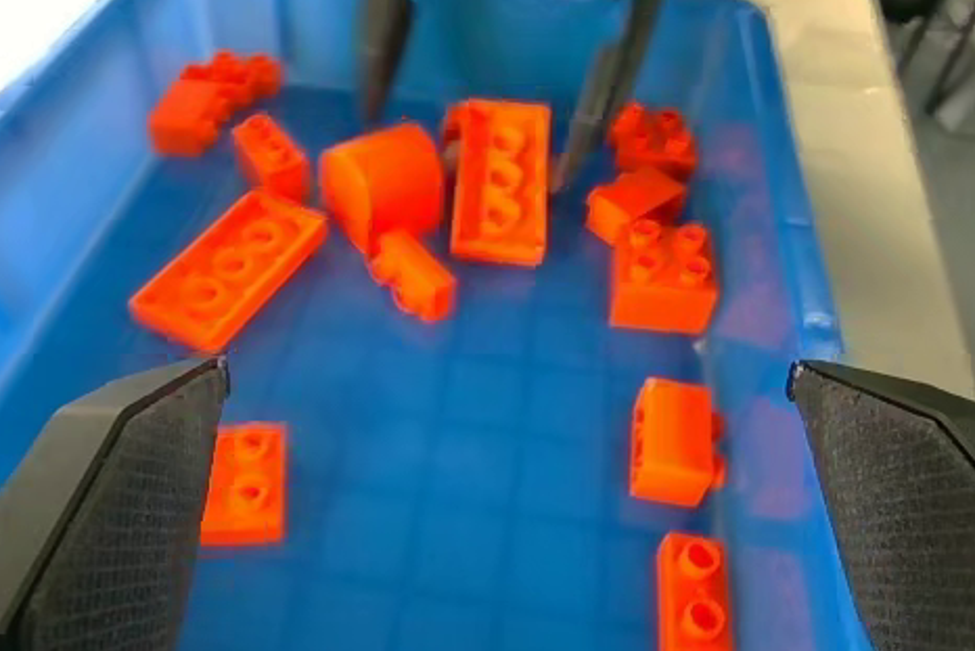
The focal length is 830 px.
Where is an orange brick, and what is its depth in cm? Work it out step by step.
Pixel: (693, 576)
Endpoints: (660, 602), (729, 602)
Span in the image = 729 - 660 = 69 px
True span ≈ 1.6 cm
Depth = focal length * true span / span in the image = 830 * 1.6 / 69 = 19.2 cm
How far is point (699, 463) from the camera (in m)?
0.209
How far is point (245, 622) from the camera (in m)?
0.190
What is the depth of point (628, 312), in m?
0.254
